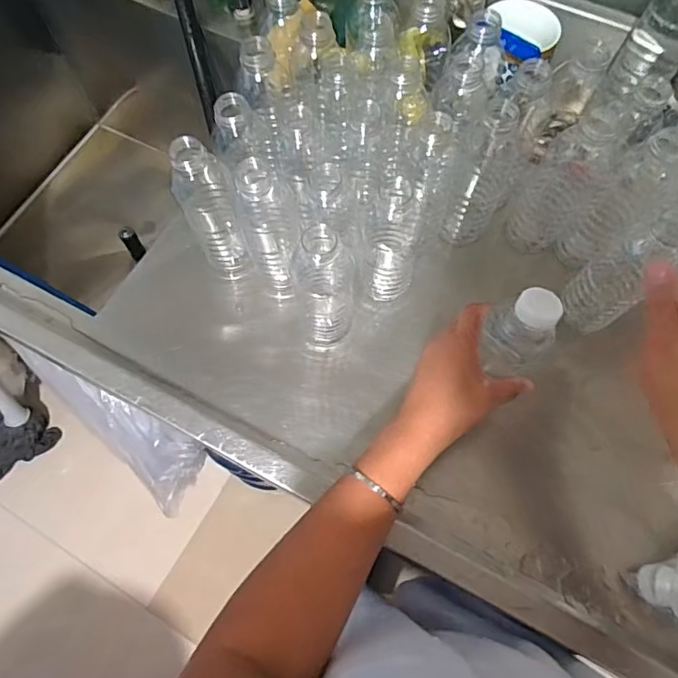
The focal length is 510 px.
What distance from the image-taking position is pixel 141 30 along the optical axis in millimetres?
819

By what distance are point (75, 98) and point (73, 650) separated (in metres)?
1.33

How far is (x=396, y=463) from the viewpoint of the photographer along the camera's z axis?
39.5cm

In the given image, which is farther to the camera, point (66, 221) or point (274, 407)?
point (66, 221)

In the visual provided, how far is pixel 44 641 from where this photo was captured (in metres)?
1.30

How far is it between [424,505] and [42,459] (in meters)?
1.30

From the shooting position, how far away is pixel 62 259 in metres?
1.09

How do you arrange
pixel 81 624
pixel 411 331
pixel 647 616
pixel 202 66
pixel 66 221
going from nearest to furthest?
pixel 647 616 < pixel 411 331 < pixel 202 66 < pixel 66 221 < pixel 81 624

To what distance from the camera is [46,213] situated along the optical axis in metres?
1.04

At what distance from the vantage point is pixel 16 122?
94.1 centimetres

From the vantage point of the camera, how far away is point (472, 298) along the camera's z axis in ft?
2.22

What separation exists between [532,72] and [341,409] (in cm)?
36.0

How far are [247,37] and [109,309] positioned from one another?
1.517 ft

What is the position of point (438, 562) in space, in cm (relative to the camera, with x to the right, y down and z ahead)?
(8.9, 20.0, 45.4)

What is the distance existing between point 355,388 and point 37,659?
1.32m

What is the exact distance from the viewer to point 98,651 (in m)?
1.31

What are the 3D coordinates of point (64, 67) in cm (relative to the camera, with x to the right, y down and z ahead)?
(-52.9, -52.4, 97.8)

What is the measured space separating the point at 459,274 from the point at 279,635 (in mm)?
477

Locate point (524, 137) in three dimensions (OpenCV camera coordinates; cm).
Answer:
(19.3, -21.1, 52.9)

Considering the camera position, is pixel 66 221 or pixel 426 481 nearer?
pixel 426 481

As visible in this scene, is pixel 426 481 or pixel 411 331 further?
pixel 411 331

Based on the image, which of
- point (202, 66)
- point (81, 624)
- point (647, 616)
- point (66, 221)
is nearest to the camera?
point (647, 616)

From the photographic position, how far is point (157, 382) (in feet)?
1.68
